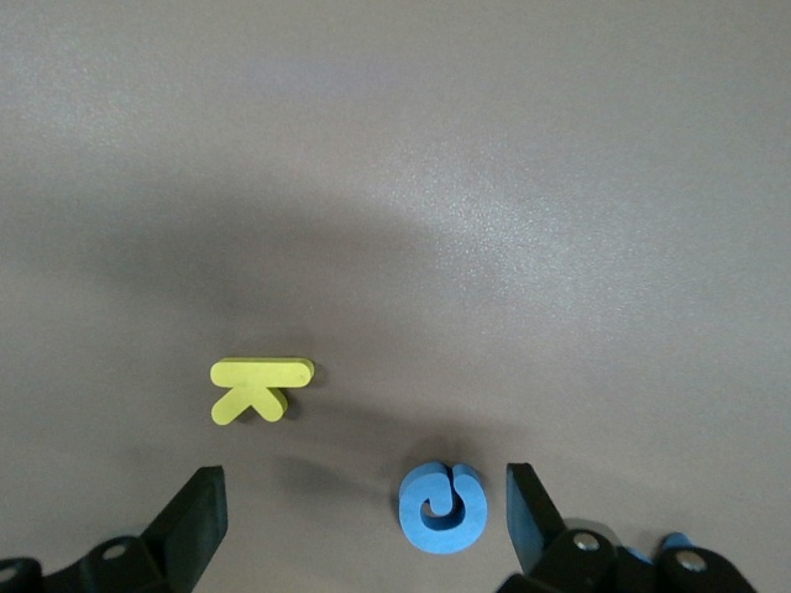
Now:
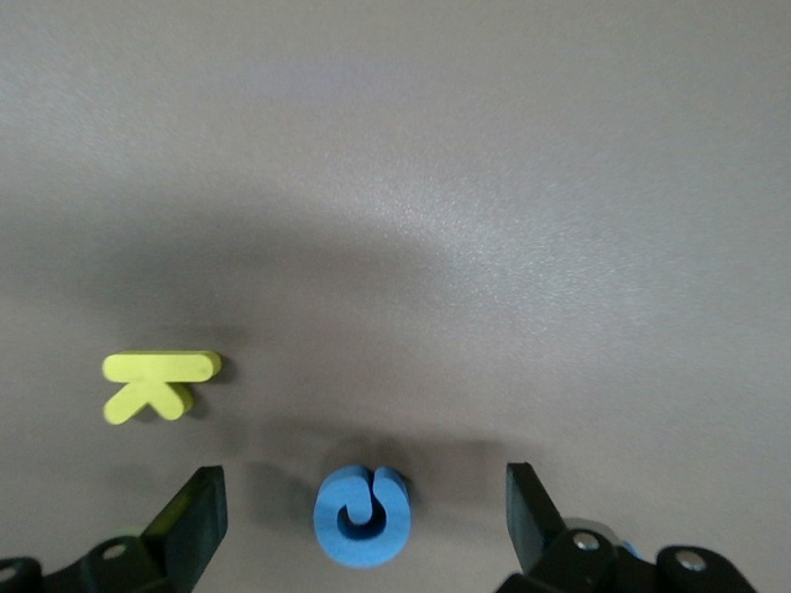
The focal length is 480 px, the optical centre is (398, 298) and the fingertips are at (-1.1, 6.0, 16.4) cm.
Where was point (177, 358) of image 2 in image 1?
[277, 366]
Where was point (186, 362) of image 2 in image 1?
[285, 369]
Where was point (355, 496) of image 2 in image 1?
[437, 490]
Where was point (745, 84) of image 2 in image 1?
out of view
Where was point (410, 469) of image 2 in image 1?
[484, 466]
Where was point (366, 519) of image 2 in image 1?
[447, 511]
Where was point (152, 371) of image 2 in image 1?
[255, 377]
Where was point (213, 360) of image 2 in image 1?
[309, 367]
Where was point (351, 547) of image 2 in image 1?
[433, 536]
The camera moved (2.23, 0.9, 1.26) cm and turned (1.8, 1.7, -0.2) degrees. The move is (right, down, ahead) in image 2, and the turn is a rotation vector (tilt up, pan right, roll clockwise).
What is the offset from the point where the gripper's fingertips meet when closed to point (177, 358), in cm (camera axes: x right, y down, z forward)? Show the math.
In image 1: (277, 366)
Lens distortion: small
Without the rotation = (277, 366) rotated by (-1.8, -1.7, 0.2) degrees = (261, 382)
Shift in x = 261 - 177 = 84 px
Pixels from centre = 261 - 398 = -137 px
Depth = (focal length · move right - pixels from centre · move ahead) / shift = (480 · 2.23 - (-137) · 1.26) / 84 = (1070.4 - (-172.62)) / 84 = 1243.02 / 84 = 14.8 cm
Right of the camera = (x - centre x) · depth / focal length = (177 - 398) · 14.8 / 480 = -6.8 cm
Down from the camera = (y - centre y) · depth / focal length = (358 - 298) · 14.8 / 480 = 1.9 cm
Offset = (right, down, depth) - fingertips = (-6.8, 1.9, 14.8) - (-1.1, 6.0, 16.4) = (-5.7, -4.1, -1.6) cm
If I closed now, would that point be between the fingertips? no
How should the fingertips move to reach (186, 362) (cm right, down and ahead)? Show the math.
In image 1: (285, 369)
Lens distortion: small
Without the rotation = (285, 369) rotated by (-1.8, -1.7, 0.2) degrees = (269, 385)
Shift in x = 269 - 186 = 83 px
Pixels from centre = 269 - 398 = -129 px
Depth = (focal length · move right - pixels from centre · move ahead) / shift = (480 · 2.23 - (-129) · 1.26) / 83 = (1070.4 - (-162.54)) / 83 = 1232.94 / 83 = 14.9 cm
Right of the camera = (x - centre x) · depth / focal length = (186 - 398) · 14.9 / 480 = -6.6 cm
Down from the camera = (y - centre y) · depth / focal length = (362 - 298) · 14.9 / 480 = 2.0 cm
Offset = (right, down, depth) - fingertips = (-6.6, 2.0, 14.9) - (-1.1, 6.0, 16.4) = (-5.5, -4.0, -1.5) cm
If I closed now, would that point be between the fingertips? no
